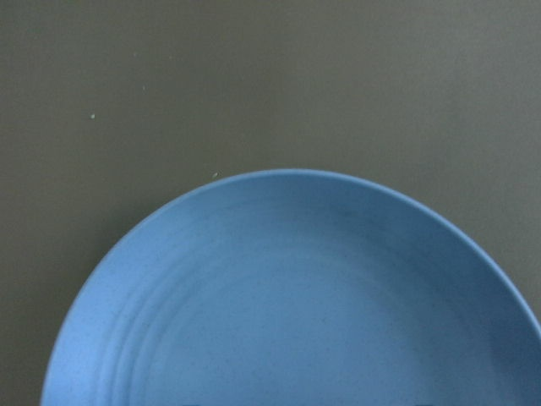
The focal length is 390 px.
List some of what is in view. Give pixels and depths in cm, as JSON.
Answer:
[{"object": "brown table", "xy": [253, 75], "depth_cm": 22.6}]

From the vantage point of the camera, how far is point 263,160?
8.50 inches

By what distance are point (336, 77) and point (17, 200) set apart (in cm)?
20.3

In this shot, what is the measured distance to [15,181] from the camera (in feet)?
0.783

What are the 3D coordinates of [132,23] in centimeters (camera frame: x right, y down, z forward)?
(-8.7, -11.2, 24.5)

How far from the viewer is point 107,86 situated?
240 millimetres

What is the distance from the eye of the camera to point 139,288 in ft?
0.642

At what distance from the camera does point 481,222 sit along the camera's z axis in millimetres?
193

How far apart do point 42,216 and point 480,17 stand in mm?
272

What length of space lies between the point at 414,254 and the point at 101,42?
0.735 feet

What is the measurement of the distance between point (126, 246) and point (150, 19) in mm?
146

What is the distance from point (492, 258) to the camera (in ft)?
0.621

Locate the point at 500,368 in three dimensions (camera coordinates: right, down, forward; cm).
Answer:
(10.2, 7.4, 17.4)

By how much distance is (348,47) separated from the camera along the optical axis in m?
0.219

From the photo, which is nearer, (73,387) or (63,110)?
(73,387)

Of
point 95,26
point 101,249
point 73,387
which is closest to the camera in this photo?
point 73,387

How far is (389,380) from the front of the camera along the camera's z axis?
18.6cm

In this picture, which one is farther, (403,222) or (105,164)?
(105,164)
